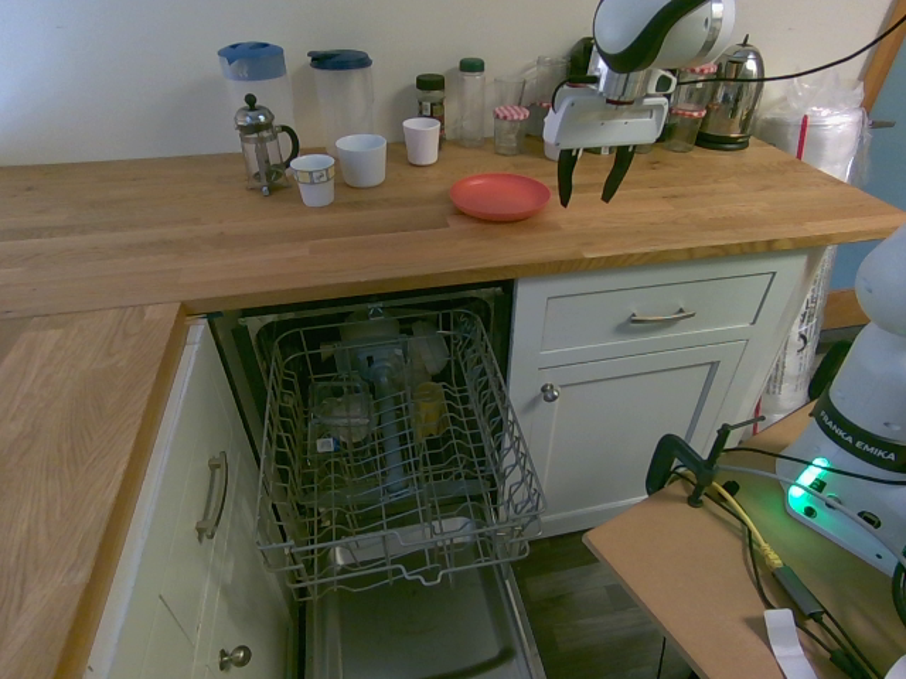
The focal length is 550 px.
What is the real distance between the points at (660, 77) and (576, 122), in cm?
13.0
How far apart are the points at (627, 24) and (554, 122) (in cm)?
18.5
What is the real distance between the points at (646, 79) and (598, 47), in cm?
15.0
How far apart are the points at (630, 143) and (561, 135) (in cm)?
13.3
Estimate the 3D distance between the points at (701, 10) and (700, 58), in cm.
5.8
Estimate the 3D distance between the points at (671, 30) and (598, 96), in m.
0.177
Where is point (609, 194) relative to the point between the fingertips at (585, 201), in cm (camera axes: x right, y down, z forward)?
4.0, -1.2, 0.2
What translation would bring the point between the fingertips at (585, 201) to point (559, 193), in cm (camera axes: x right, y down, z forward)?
-4.7, -0.8, -2.4
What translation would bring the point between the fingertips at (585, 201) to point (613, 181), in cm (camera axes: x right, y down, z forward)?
4.3, -2.9, -1.3
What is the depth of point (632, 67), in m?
0.629
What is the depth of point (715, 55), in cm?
67.2
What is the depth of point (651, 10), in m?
0.581
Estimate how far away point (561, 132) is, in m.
0.778
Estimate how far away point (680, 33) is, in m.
0.614
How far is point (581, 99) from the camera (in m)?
0.759
